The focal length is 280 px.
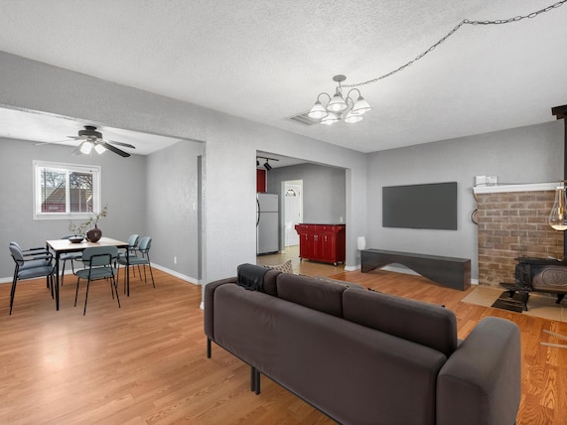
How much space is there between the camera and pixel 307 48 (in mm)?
2282

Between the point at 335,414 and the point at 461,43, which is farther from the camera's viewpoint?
the point at 461,43

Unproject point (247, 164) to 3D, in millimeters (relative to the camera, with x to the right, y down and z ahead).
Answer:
(-513, -696, 4091)

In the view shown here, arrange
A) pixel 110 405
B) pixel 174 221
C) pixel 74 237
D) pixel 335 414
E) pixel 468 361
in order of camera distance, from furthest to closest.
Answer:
pixel 174 221, pixel 74 237, pixel 110 405, pixel 335 414, pixel 468 361

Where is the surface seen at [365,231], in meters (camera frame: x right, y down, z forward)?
(1.87, 0.44, 6.36)

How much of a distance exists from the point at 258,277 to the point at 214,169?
2016mm

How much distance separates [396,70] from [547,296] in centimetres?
411

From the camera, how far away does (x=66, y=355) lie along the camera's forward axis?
2.55 m

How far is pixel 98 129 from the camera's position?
447 centimetres

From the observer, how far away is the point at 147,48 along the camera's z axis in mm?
2323

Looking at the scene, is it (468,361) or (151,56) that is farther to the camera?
(151,56)

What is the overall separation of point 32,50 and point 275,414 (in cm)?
336

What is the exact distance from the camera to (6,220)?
5.03 meters

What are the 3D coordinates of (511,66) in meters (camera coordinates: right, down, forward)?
(2.08, -1.33, 2.53)

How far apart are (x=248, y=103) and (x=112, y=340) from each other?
298 cm

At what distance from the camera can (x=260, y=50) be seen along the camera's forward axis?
7.64ft

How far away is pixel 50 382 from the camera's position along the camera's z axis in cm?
216

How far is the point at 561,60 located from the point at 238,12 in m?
2.77

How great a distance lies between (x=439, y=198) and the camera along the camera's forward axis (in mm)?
5264

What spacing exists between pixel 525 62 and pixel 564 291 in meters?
2.84

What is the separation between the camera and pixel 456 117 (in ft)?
12.9

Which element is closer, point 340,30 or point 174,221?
point 340,30

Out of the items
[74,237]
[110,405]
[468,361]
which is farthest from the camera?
[74,237]
